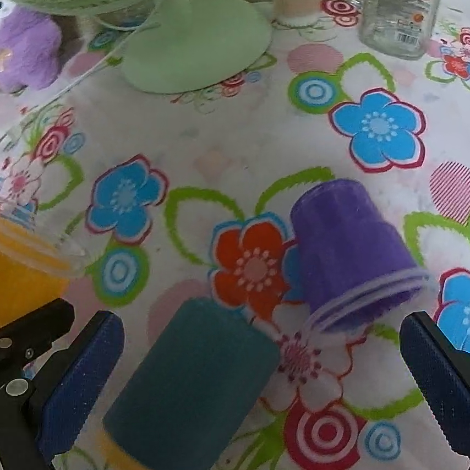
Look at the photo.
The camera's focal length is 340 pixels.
**in this photo, which way does the teal cup seen at (189,392) have to slide to end up at the purple cup seen at (349,255): right or left?**
right

**Relative to the purple cup seen at (349,255), how far left/right, up/down and forward/back is the purple plush toy seen at (16,34), using the camera's directions?**
left: 34.7 cm; up: 24.6 cm; forward: 13.1 cm

**Is a gripper opening of 3 cm too small to fit around the purple cup seen at (349,255)? Return a boolean.**
true

**To reach the purple cup seen at (349,255) in this image, which way should the teal cup seen at (189,392) go vertically?**
up

**The teal cup seen at (189,392) is where the purple plush toy needs to go. Does it have to move closer to the camera or farther from the camera?**
closer

